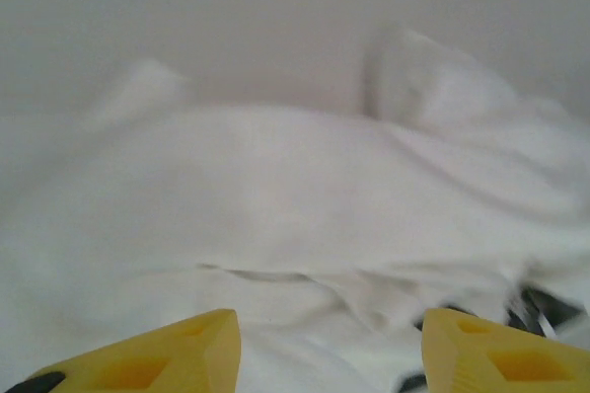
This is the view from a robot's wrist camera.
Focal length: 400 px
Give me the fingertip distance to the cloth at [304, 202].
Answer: 14.2 cm
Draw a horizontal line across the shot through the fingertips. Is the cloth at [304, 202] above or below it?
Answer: above
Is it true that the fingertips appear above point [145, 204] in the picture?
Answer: no
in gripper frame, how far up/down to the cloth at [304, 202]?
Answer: down by 4.0 cm
